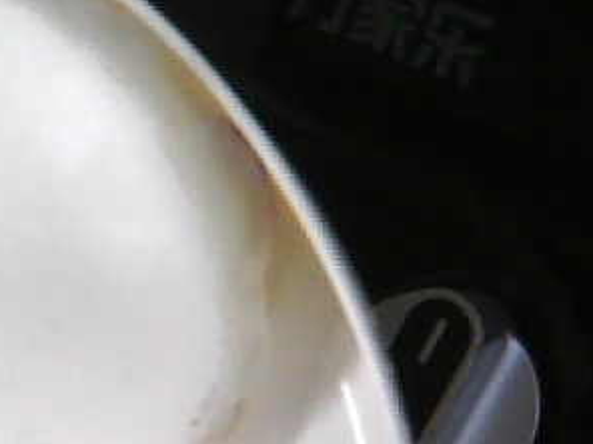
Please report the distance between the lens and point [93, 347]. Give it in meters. 0.123 meters
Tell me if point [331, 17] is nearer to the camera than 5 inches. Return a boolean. false
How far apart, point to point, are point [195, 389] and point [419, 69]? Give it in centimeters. 10.8 centimeters
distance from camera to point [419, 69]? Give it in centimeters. 20.7 centimeters
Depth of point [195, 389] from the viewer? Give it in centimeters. 12.1 centimeters
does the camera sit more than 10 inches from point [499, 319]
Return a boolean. false
